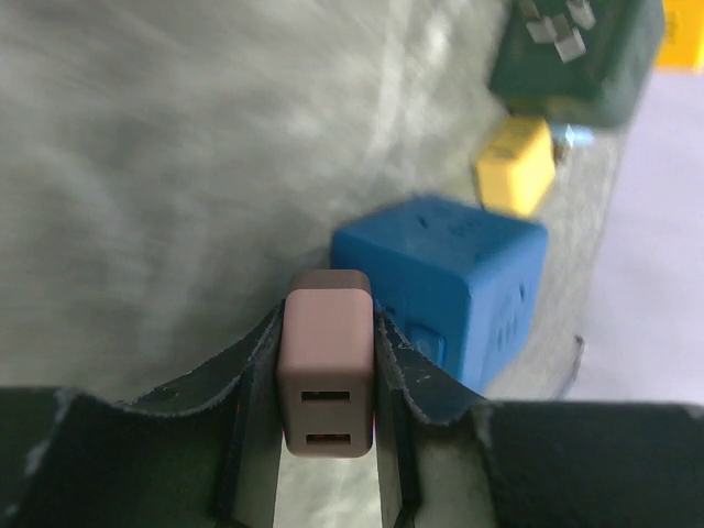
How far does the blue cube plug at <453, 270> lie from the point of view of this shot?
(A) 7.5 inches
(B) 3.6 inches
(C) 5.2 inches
C
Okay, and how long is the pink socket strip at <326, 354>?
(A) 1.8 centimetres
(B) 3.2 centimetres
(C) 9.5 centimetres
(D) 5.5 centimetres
D
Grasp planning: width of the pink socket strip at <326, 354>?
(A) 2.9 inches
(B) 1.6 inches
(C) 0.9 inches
C
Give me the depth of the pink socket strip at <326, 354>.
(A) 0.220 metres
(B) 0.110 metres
B
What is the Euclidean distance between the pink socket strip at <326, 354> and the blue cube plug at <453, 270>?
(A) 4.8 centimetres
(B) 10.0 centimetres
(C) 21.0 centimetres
A
